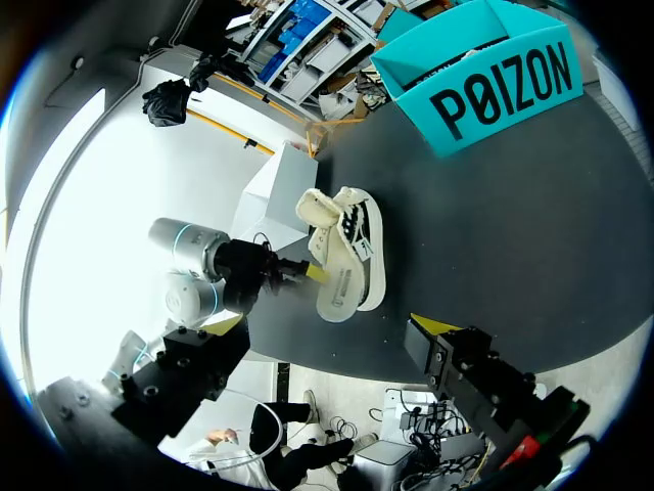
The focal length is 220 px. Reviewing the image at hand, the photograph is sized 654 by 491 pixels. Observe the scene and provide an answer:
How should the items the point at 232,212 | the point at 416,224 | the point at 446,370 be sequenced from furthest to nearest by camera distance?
1. the point at 232,212
2. the point at 416,224
3. the point at 446,370

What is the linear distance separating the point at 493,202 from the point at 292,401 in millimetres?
1926

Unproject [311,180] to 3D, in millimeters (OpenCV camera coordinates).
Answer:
(-57, -204, 675)

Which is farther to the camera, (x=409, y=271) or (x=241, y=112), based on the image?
(x=241, y=112)

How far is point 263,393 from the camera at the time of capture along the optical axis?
1441 millimetres

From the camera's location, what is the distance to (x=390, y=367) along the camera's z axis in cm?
29.2

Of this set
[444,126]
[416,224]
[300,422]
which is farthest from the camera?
[300,422]

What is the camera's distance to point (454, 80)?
0.640ft

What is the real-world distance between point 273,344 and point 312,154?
2.053 metres

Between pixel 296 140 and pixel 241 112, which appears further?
pixel 296 140

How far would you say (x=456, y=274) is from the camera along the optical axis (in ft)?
0.876

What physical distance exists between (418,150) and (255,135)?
227.9 cm

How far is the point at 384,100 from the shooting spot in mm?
1563

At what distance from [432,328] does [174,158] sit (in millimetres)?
2123

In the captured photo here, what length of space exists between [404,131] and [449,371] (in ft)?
1.670

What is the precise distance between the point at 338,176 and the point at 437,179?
31.2cm

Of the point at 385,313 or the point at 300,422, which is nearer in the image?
the point at 385,313

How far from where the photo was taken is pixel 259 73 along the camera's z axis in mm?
1825

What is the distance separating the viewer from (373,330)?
0.344 metres

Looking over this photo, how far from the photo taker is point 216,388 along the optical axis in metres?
0.070

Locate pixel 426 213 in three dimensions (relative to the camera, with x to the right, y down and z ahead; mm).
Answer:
(167, -52, 339)

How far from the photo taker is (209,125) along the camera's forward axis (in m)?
1.735

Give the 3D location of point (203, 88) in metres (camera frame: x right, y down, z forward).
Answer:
(-1.154, -1.433, 1.347)
